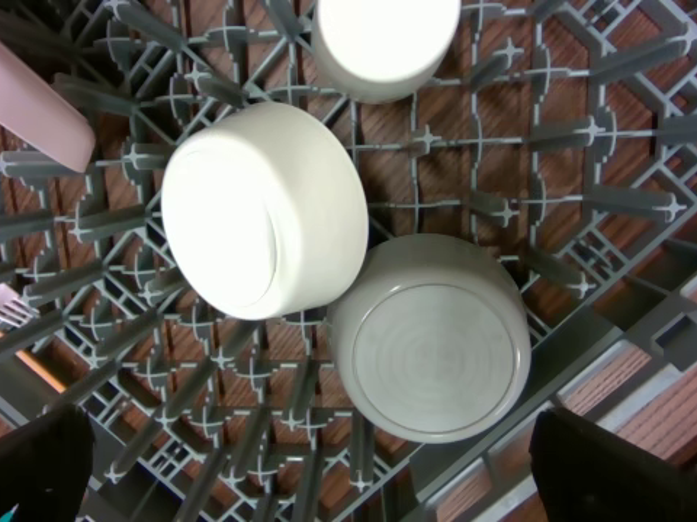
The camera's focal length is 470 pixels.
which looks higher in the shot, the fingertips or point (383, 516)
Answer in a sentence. In the shot, the fingertips appear higher than point (383, 516).
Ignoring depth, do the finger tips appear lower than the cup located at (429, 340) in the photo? Yes.
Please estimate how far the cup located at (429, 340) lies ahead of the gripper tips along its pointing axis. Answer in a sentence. Ignoring sideways offset, the cup located at (429, 340) is ahead of the fingertips along the gripper's axis by 13.1 cm.
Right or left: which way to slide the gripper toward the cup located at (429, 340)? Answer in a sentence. Aligning the TCP with the cup located at (429, 340) requires a shift to the right.
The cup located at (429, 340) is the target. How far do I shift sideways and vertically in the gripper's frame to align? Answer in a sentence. The alignment correction needed for the cup located at (429, 340) in the tool frame is 6.0 cm to the right and 6.7 cm down.
